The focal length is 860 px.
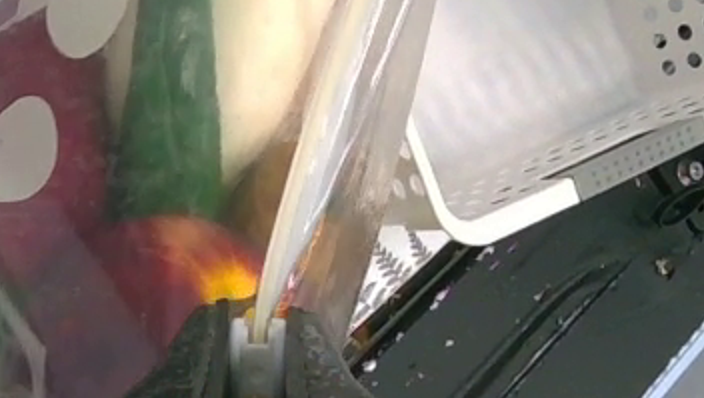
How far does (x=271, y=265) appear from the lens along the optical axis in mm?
134

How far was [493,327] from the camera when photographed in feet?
1.407

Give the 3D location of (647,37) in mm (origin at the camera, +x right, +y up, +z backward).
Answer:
(153, 85, -470)

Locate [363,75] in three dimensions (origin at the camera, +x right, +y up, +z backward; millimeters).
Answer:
(1, 20, -142)

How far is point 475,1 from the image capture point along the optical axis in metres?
0.442

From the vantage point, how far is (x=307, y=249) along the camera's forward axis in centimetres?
14.1

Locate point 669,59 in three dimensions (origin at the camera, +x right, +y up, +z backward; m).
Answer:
(0.163, 0.072, -0.464)

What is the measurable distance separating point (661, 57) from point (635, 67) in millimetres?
15

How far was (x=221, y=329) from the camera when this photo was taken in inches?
5.01

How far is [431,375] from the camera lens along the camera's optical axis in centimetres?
41.1

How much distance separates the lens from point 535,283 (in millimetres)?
442

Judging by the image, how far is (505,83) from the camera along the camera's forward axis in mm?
445

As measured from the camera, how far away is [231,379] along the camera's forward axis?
11.4 cm

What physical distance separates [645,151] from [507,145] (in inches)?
3.31
